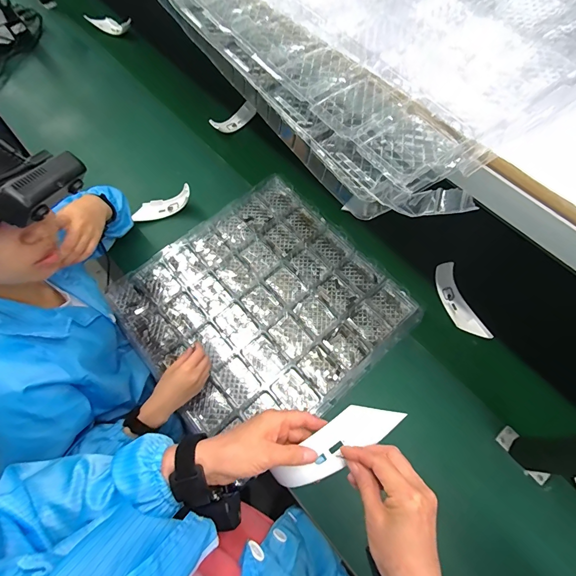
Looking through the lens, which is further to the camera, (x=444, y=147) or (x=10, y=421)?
(x=10, y=421)

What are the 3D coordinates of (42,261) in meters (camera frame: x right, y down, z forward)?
(-0.323, -0.035, 0.445)

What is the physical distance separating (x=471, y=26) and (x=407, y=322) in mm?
502

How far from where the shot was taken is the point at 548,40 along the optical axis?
1.276ft

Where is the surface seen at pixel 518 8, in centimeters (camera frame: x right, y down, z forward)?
(28.4, -34.5, 41.7)

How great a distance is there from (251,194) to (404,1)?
1.659 feet

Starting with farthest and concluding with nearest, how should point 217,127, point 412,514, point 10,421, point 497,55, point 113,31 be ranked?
point 113,31
point 217,127
point 10,421
point 497,55
point 412,514

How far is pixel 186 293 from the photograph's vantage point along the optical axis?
29.96 inches

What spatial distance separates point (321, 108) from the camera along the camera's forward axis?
1.132 feet

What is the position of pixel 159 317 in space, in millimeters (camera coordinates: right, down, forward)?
(-280, 65, 738)

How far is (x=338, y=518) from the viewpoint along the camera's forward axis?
58.6 centimetres

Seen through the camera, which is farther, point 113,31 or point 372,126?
point 113,31

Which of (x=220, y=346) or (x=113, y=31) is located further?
(x=113, y=31)

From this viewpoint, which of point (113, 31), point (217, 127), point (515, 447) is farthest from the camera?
point (113, 31)

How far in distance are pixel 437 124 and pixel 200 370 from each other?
1.719 ft

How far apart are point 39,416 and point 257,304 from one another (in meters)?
0.420

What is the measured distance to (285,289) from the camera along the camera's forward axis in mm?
763

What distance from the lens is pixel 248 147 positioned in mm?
1023

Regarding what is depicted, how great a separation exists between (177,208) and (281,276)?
329 millimetres

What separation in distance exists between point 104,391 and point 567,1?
852 mm

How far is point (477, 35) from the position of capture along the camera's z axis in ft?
1.309

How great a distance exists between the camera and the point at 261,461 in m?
0.348

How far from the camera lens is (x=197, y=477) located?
33.7 cm
